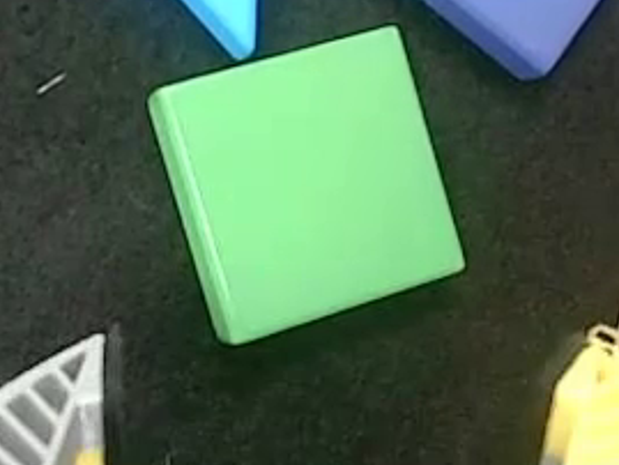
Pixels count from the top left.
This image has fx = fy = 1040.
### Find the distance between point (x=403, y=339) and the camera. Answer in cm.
Its depth is about 15.4 cm.

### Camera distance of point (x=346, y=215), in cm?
Close to 14.2 cm.

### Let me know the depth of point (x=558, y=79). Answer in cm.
Close to 15.9 cm.

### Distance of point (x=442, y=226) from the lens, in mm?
Depth: 146 mm.

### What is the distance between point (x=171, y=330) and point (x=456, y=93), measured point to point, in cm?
About 5.4 cm apart.

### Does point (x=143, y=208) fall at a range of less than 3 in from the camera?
No.

